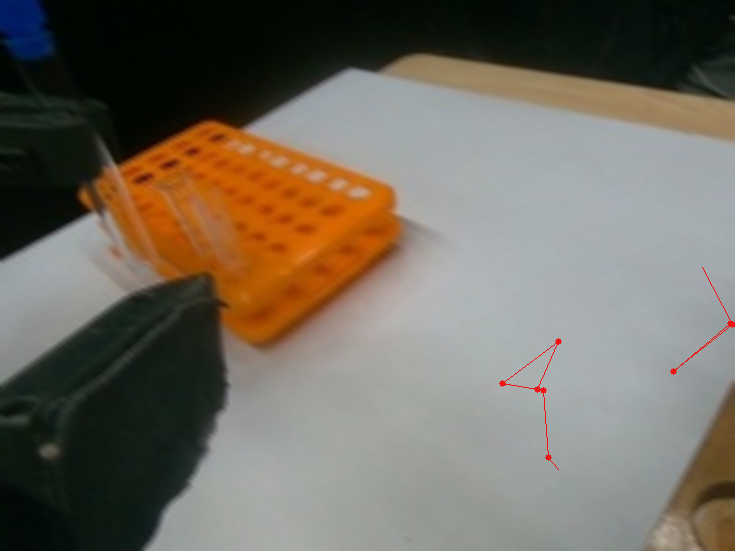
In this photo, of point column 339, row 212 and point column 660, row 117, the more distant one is point column 660, row 117.
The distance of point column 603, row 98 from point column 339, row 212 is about 12 in.
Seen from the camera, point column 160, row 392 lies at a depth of 3 in.
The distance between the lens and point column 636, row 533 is 8 in.
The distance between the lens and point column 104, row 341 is 3 in.
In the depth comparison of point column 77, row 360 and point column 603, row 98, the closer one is point column 77, row 360.
